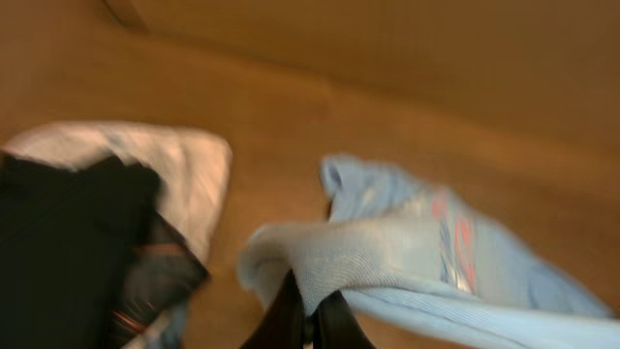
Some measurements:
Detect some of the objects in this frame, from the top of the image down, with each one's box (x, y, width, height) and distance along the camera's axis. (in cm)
- beige cloth: [3, 122, 229, 226], 44.0 cm
- black cloth: [0, 155, 160, 194], 30.1 cm
- black cloth: [106, 213, 102, 136], 34.2 cm

